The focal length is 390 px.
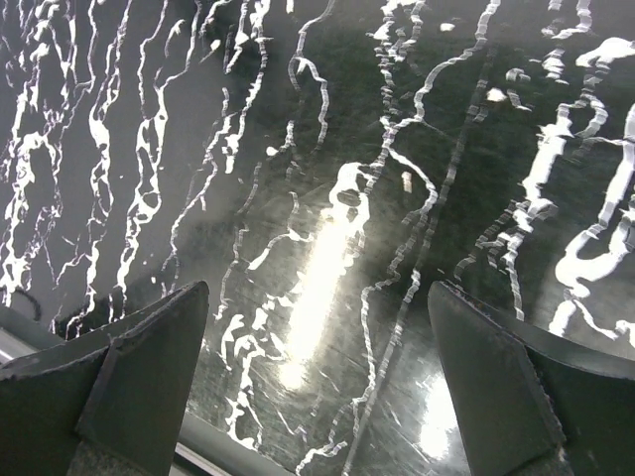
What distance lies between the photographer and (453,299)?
0.124 metres

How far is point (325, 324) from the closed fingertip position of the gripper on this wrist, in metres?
0.098

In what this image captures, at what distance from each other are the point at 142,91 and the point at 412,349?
10.51 inches

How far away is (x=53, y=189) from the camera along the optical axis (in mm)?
327

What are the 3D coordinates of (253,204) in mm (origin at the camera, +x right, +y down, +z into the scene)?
(-45, -25, 259)

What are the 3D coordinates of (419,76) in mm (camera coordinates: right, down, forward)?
(56, -95, 221)

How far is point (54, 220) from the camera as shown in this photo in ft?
1.074

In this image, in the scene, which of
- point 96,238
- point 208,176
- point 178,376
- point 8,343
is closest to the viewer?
point 178,376

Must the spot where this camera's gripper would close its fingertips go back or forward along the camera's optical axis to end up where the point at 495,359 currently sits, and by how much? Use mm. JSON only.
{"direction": "back", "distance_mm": 55}

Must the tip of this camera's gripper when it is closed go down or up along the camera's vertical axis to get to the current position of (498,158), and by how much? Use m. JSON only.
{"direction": "up", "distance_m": 0.064}

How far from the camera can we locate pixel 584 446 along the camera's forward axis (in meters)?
0.064

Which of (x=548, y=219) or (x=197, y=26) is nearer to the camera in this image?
(x=548, y=219)

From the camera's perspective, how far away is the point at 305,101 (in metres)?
0.246

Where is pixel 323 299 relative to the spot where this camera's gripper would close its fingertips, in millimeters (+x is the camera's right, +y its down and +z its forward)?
(3, 16, 93)

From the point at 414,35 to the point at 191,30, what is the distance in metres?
0.160

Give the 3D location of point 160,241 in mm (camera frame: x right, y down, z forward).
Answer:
(-119, -1, 287)

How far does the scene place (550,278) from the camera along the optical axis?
0.198 metres

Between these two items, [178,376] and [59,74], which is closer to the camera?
[178,376]

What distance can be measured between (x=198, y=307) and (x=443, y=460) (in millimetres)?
169

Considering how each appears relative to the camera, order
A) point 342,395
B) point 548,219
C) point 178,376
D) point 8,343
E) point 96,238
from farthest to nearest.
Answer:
1. point 8,343
2. point 96,238
3. point 342,395
4. point 548,219
5. point 178,376

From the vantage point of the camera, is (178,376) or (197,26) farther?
(197,26)

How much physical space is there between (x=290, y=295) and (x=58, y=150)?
24.3 centimetres

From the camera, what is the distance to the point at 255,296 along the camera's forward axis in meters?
0.259

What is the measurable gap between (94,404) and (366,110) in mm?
204

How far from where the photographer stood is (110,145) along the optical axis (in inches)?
11.97

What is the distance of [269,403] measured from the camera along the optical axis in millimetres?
256

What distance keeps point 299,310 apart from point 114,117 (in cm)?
21.2
